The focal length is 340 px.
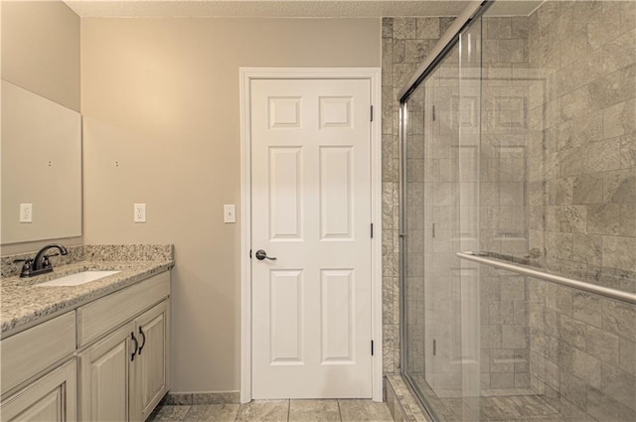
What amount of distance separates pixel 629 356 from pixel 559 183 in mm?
651

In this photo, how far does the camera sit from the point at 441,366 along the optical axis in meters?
1.73

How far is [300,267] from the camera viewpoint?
2.22 m

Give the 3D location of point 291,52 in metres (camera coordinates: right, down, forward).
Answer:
(-0.17, -1.02, 2.21)

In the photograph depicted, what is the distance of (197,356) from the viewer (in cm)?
219

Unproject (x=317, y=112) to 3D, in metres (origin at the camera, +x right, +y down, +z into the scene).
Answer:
(0.00, -0.63, 2.21)

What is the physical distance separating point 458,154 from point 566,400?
1081mm

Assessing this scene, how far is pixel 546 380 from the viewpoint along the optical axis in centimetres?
141

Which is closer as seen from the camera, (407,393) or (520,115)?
(520,115)

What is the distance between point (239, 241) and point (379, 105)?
4.09 feet

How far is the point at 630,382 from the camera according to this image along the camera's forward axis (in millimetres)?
1169

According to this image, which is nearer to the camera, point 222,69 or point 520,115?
point 520,115

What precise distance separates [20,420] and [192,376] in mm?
1243

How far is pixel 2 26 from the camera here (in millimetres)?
1685

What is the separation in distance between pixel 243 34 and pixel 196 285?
164 cm

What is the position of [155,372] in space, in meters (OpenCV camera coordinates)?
(-0.92, 0.92, 1.95)

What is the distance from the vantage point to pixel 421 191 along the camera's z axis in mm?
1972

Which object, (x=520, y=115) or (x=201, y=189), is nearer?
(x=520, y=115)

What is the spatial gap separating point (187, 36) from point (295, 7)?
0.72 meters

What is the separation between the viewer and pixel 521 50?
1370mm

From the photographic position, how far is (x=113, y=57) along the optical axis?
2.20 m
